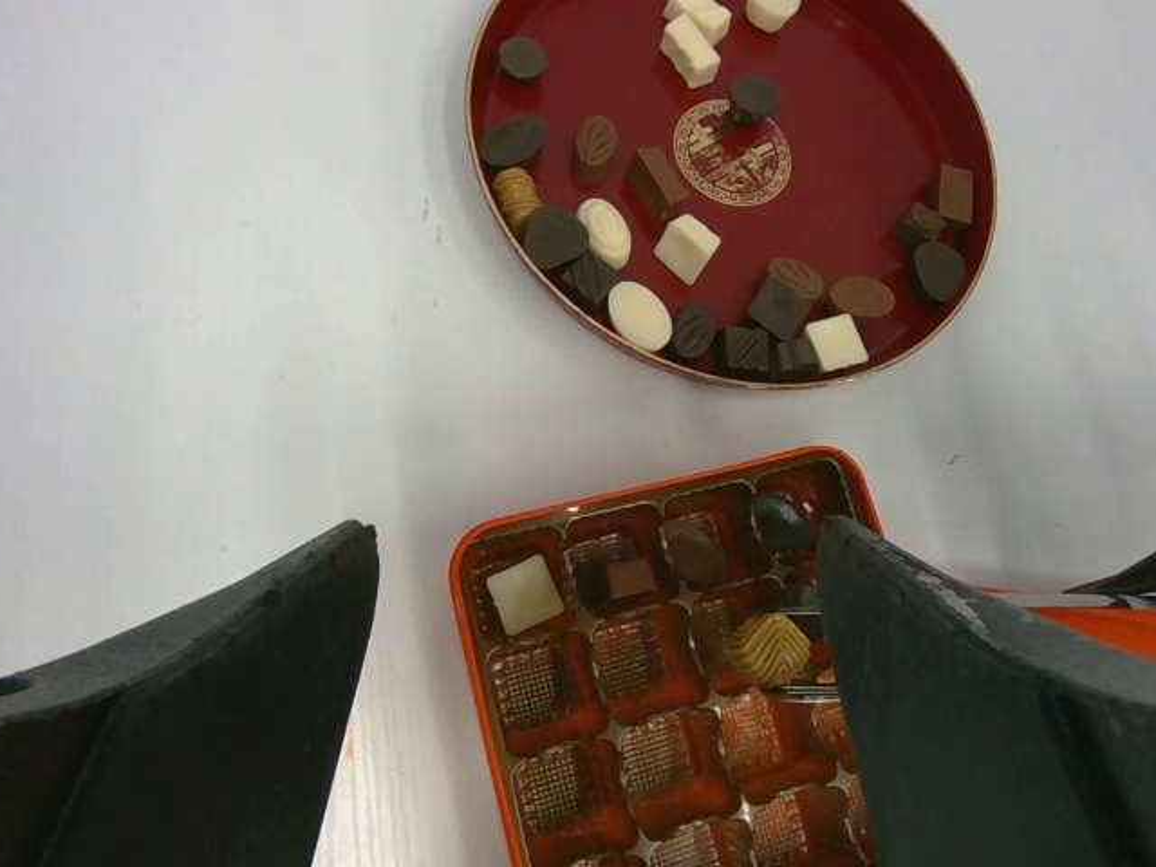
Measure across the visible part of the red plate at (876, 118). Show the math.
True size ≈ 26.2 cm
Edge pixels: (540, 194), (994, 194)
Size in the image = 994 - 540 = 454 px
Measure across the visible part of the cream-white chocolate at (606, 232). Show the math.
True size ≈ 3.9 cm
Edge pixels: (593, 199), (621, 267)
Size in the image = √((621 - 593)² + (267 - 199)²) = 74 px
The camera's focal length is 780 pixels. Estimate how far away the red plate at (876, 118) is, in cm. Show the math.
Distance from the camera = focal length × true size / size in the image = 780 × 26.2 / 454 = 45.0 cm
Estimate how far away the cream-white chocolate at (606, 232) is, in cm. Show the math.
Distance from the camera = focal length × true size / size in the image = 780 × 3.9 / 74 = 41.1 cm
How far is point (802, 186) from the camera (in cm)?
44.8
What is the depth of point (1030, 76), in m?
0.512
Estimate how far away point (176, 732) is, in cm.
7.8
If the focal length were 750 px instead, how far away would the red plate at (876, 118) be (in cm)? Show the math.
Distance from the camera = focal length × true size / size in the image = 750 × 26.2 / 454 = 43.3 cm
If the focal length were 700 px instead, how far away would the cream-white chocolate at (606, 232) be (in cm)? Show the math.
Distance from the camera = focal length × true size / size in the image = 700 × 3.9 / 74 = 36.9 cm
